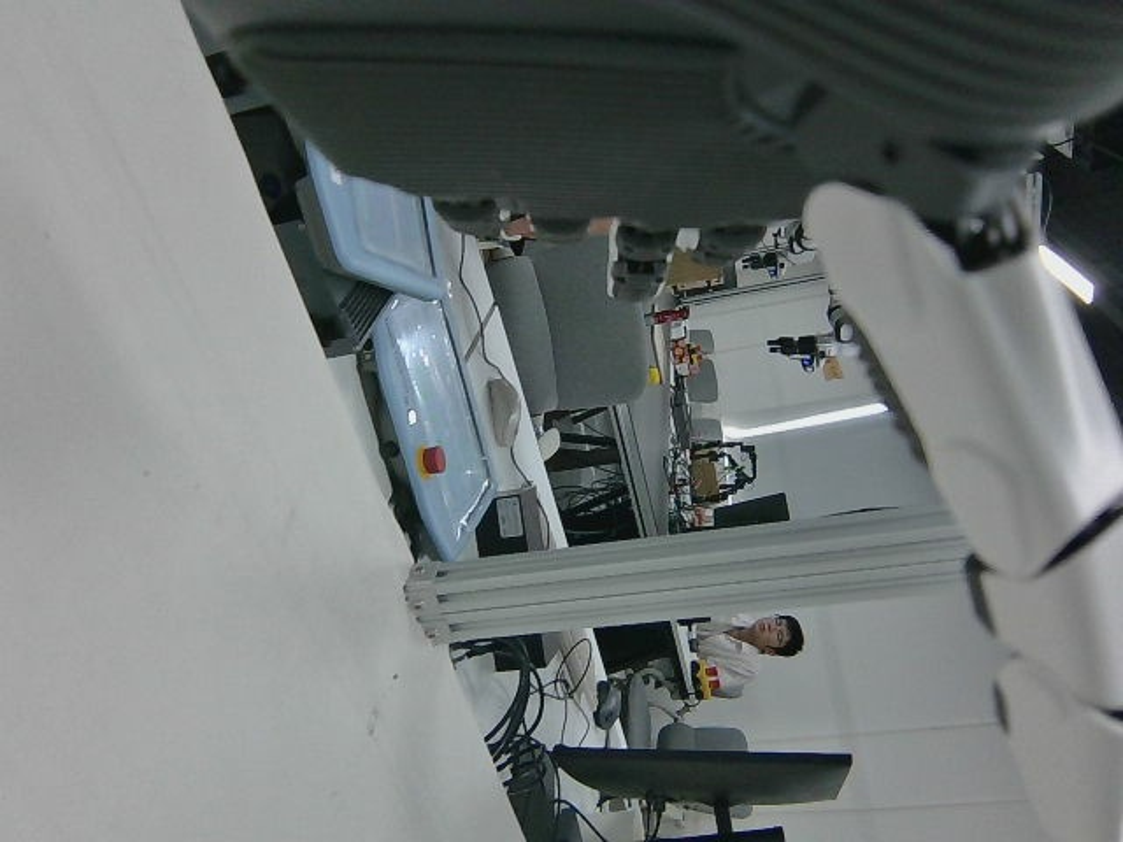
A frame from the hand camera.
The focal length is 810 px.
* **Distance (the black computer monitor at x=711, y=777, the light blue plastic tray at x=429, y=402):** 55 cm
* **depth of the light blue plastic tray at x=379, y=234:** 69 cm
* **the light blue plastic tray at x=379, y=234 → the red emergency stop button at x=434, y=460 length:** 26 cm
